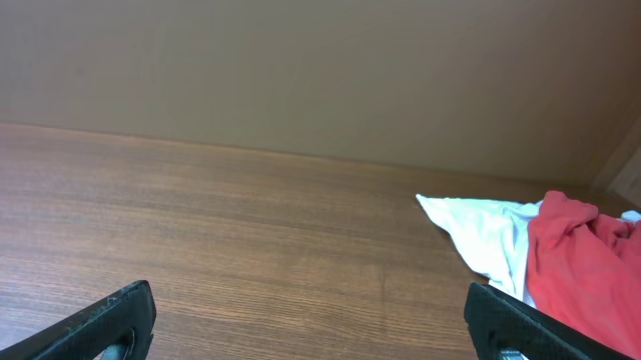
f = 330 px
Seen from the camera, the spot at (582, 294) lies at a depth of 33.9 centimeters.
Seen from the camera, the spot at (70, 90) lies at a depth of 59.1 centimeters.
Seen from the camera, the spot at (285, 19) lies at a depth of 50.6 centimeters.
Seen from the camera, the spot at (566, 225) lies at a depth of 42.5 centimeters.
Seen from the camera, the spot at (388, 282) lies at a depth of 34.8 centimeters.
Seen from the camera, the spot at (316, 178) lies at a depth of 54.4 centimeters.
